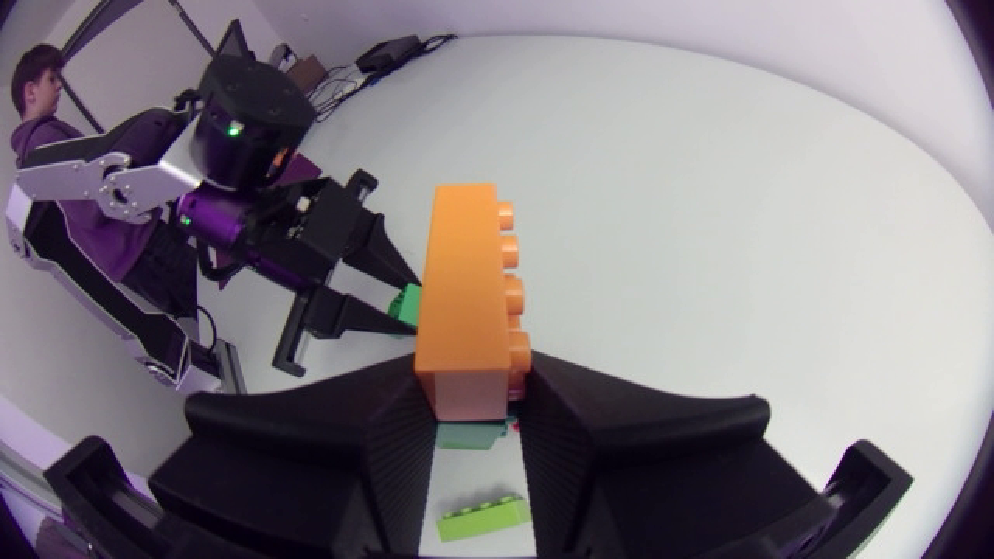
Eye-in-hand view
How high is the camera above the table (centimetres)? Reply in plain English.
The lens's height over the table is 27.8 centimeters.

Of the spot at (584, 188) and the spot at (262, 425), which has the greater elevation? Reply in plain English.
The one that's higher is the spot at (262, 425).

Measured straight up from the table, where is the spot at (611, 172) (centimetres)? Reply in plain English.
Relative to the table, the height of the spot at (611, 172) is 0.0 centimeters.

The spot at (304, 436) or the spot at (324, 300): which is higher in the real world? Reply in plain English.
Of the spot at (304, 436) and the spot at (324, 300), the spot at (304, 436) is higher.

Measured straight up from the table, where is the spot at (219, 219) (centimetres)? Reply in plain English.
Relative to the table, the height of the spot at (219, 219) is 22.1 centimeters.

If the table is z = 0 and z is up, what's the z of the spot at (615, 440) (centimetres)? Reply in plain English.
The spot at (615, 440) is 22.4 centimeters above the table.

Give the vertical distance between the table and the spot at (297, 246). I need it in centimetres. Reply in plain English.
Relative to the table, the height of the spot at (297, 246) is 18.3 centimeters.

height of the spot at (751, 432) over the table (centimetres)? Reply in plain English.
Measured up from the table, the spot at (751, 432) is at 21.3 centimeters.

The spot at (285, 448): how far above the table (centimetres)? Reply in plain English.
The spot at (285, 448) is 24.4 centimeters above the table.

